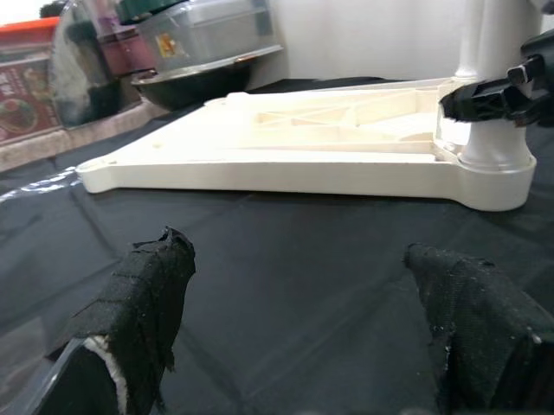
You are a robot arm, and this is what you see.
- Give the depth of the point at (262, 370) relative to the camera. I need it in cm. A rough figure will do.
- I'd estimate 19 centimeters.
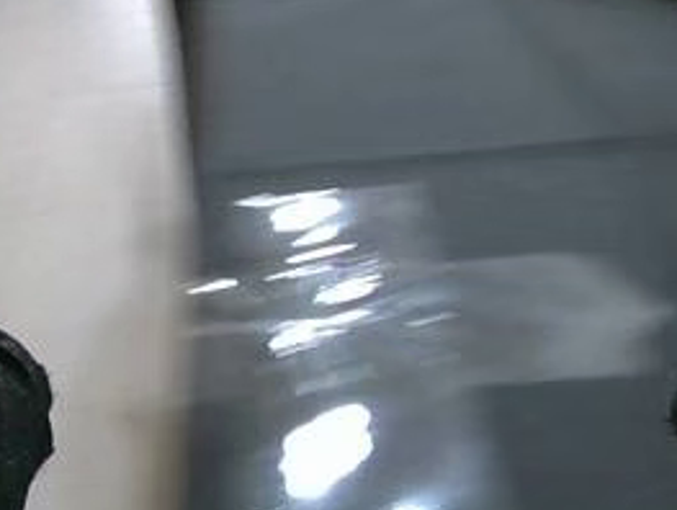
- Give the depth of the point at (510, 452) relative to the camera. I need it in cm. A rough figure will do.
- I'd estimate 23 centimeters.
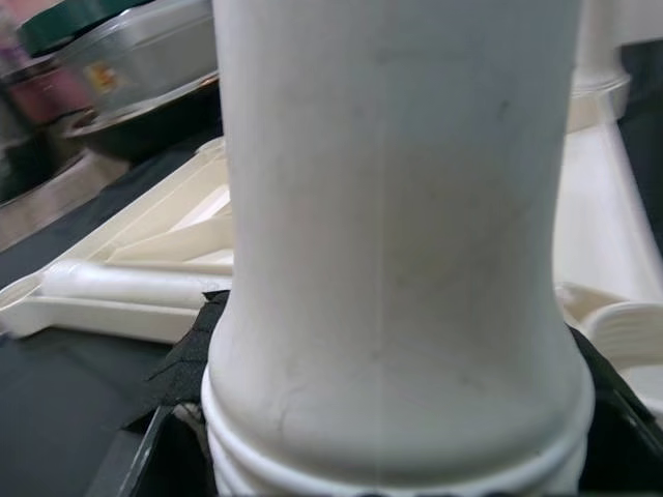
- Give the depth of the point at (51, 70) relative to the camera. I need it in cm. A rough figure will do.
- I'd estimate 87 centimeters.
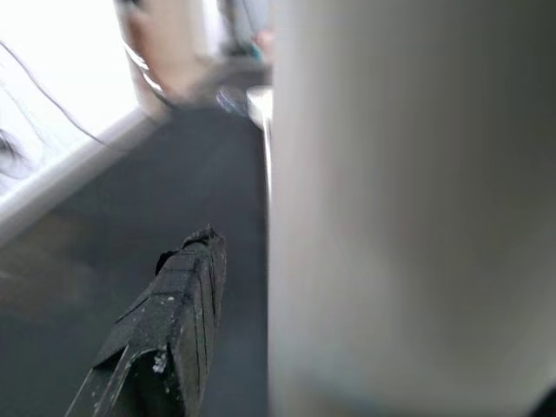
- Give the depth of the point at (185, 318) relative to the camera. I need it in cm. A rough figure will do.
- I'd estimate 7 centimeters.
